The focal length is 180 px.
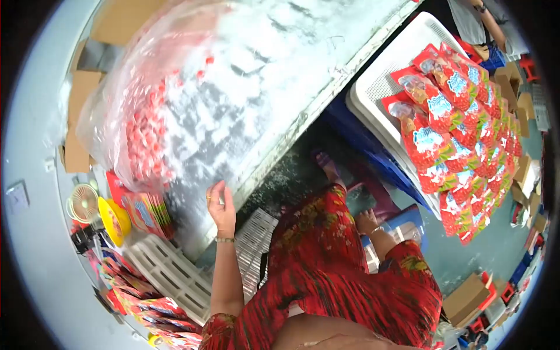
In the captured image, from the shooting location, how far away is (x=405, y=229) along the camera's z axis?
509 millimetres

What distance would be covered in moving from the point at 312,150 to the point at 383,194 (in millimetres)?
447

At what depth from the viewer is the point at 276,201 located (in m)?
1.115

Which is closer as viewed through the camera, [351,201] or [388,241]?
[388,241]

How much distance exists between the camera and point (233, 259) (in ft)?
1.124

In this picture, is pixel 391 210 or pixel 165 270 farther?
pixel 391 210

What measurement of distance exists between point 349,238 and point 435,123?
1.283ft

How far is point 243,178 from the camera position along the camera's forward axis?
1.347 ft

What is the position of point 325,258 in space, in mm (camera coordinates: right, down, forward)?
(122, 225, 437)

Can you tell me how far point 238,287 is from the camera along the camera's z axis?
0.322 m

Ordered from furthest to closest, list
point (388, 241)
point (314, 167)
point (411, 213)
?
point (314, 167) > point (411, 213) > point (388, 241)

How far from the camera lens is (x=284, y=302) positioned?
19.7 centimetres

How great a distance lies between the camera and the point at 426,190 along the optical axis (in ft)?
1.088

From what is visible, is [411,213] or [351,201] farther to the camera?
[351,201]

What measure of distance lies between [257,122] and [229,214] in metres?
0.206

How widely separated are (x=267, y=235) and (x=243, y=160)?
0.645 meters

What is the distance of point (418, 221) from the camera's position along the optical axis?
19.57 inches

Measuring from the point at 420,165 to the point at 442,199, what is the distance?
0.498 feet

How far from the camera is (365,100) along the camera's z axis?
366 millimetres

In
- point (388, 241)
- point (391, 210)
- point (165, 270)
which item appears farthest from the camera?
point (391, 210)

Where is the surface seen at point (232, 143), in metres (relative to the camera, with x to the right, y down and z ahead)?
(-0.110, -0.070, 0.397)

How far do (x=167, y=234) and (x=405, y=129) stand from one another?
722mm

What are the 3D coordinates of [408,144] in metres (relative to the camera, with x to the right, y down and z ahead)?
(0.305, -0.071, 0.348)
